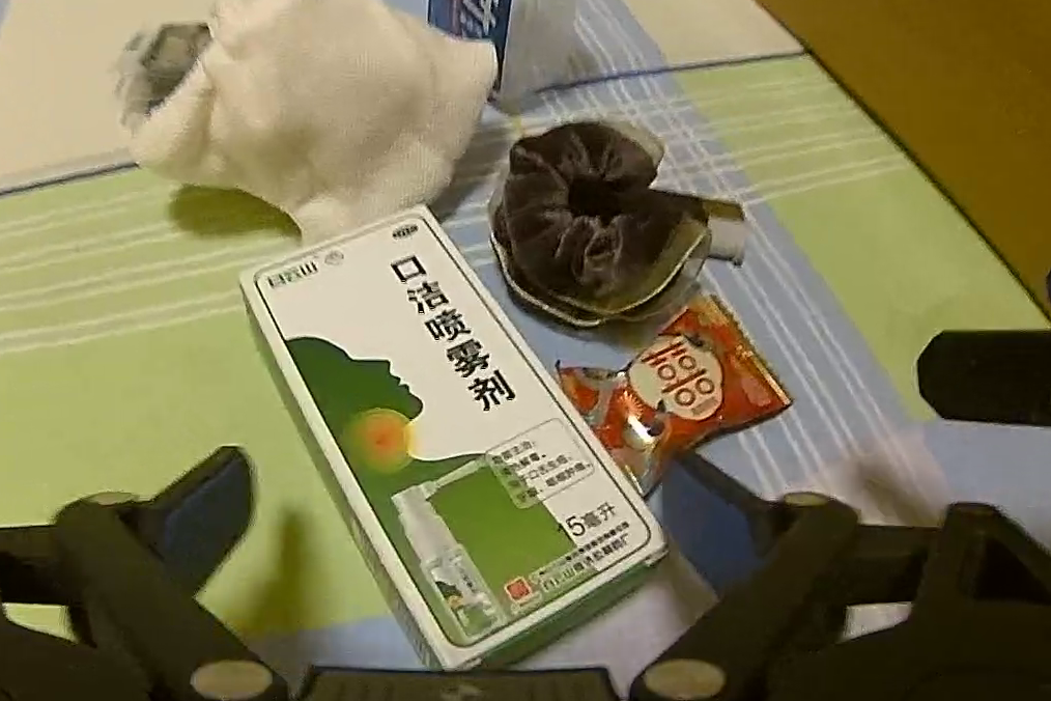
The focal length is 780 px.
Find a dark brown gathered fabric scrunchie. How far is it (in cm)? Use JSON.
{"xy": [590, 224], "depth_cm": 21.3}
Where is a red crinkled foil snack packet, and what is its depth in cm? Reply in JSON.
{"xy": [673, 397], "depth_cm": 19.6}
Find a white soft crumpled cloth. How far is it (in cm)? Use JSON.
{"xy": [315, 110], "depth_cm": 21.5}
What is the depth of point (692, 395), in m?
0.198
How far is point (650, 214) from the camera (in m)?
0.214
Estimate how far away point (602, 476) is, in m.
0.167
